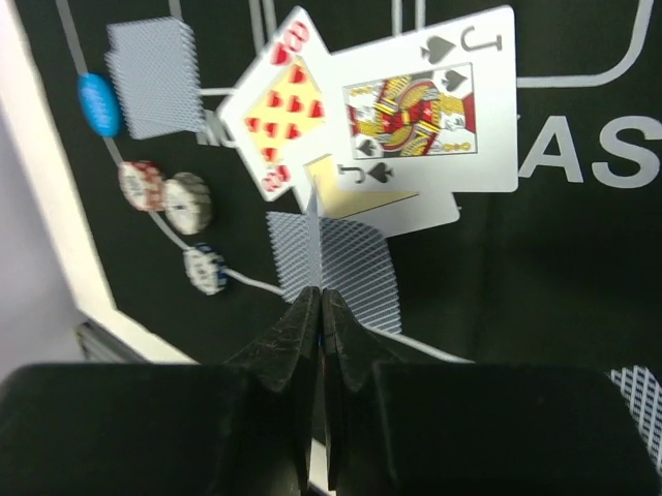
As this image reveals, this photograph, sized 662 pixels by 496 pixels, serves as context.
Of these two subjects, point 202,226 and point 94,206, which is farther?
point 94,206

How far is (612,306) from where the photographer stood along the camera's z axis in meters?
0.144

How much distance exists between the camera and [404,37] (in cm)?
15.7

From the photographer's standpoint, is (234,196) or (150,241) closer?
(234,196)

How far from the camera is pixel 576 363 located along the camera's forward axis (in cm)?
16.0

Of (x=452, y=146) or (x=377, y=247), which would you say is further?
(x=377, y=247)

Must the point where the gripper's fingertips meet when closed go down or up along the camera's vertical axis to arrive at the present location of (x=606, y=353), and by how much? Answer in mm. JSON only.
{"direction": "down", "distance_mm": 22}

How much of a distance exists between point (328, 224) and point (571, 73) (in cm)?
12.8

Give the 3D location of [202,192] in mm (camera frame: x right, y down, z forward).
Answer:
(-86, -36, 275)

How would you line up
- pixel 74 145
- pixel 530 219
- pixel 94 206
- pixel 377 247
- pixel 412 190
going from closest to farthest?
pixel 530 219 < pixel 412 190 < pixel 377 247 < pixel 74 145 < pixel 94 206

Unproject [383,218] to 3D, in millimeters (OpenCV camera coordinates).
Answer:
(26, -13, 195)

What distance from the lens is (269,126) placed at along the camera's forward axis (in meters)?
0.222

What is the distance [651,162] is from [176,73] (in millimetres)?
252

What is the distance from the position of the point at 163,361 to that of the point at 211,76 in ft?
1.156

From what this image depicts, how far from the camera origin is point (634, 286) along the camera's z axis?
13.7 centimetres

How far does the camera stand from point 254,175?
244mm

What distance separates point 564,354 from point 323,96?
0.502 ft

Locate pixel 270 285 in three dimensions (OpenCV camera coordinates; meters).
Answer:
(-0.039, 0.027, 0.276)

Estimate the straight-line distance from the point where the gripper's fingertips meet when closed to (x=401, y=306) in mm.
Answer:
72

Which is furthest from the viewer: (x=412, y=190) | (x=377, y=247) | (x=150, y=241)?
(x=150, y=241)

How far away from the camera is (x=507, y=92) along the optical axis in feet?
0.462

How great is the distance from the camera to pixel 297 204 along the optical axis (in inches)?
9.02

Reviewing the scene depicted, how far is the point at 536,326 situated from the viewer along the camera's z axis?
165 mm

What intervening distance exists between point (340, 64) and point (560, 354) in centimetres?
15.3

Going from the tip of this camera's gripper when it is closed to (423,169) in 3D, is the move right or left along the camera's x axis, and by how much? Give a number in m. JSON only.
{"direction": "right", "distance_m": 0.043}

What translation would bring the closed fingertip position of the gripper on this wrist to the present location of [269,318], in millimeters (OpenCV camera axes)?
(-40, 33, 143)

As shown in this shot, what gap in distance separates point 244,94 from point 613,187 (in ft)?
0.591
